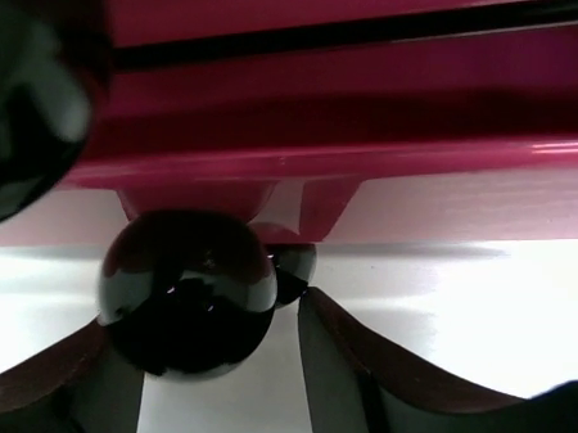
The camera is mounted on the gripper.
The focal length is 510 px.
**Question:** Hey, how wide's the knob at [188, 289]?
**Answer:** 2.9 centimeters

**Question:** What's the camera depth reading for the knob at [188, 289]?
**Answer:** 7.6 centimeters

